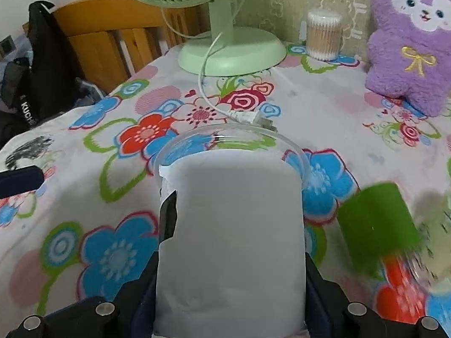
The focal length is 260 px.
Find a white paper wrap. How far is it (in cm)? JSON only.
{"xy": [231, 276], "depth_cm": 8.3}
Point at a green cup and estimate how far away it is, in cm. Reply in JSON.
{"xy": [376, 224], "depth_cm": 13.9}
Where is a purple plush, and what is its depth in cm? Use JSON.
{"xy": [405, 62], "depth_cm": 23.3}
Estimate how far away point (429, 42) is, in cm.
19.9
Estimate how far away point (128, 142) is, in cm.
27.1
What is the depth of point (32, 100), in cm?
60.8
